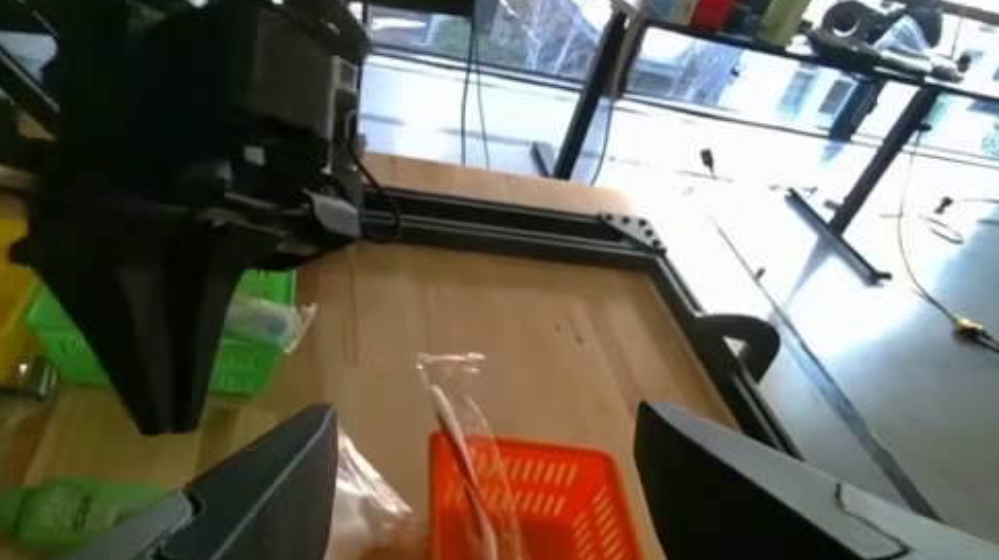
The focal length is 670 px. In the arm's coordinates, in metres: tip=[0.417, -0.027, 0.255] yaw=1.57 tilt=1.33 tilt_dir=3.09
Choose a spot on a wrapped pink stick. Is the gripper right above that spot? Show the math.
Wrapped pink stick: at (472, 480)
Spot straight below the gripper: below the picture
Gap right in the picture ≈ 0.051 m
Gap up in the picture ≈ 0.167 m
Picture right, in the arm's axes = (cos(yaw), sin(yaw)) = (cos(1.57), sin(1.57)) = (0.001, 1.000)
Picture up, in the arm's axes = (-sin(yaw), cos(yaw)) = (-1.000, 0.001)
Move = gap right × picture right + gap up × picture up = 0.051 × (0.001, 1.000) + 0.167 × (-1.000, 0.001) = (-0.167, 0.051) m
Target = tip + move = (0.417, -0.027) + (-0.167, 0.051) = (0.250, 0.024) m
Distance to move = √((-0.167)² + 0.051²) = 0.175 m
Lined up (within 0.02 m)? 0.175 ≥ 0.02, so no
